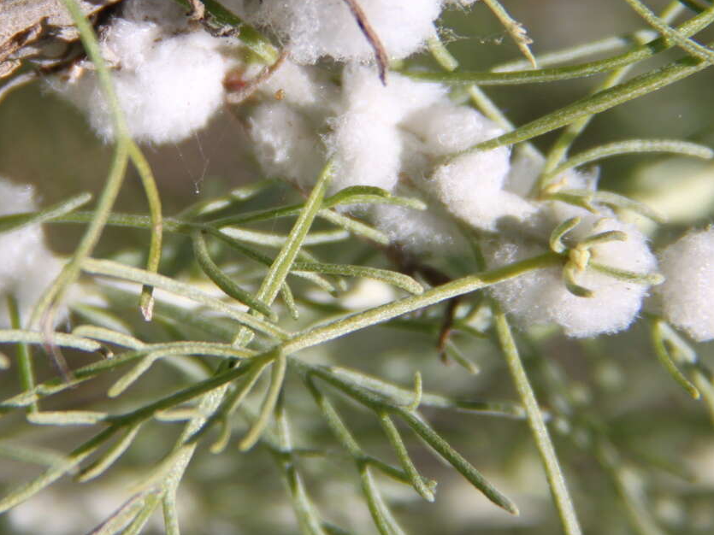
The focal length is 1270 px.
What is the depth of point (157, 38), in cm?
7.3
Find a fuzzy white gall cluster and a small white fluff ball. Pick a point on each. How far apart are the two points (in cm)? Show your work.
Fuzzy white gall cluster: at (385, 149), depth ≈ 7.5 cm
Small white fluff ball: at (156, 74), depth ≈ 7.2 cm
Difference in the image plane ≈ 1.4 cm
Depth difference = 7.5 − 7.2 = 0.3 cm
Distance = √(difference in the image plane² + depth difference²) = √(1.4² + 0.3²) = 1.4 cm
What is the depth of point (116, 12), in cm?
7.3
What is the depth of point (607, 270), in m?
0.071
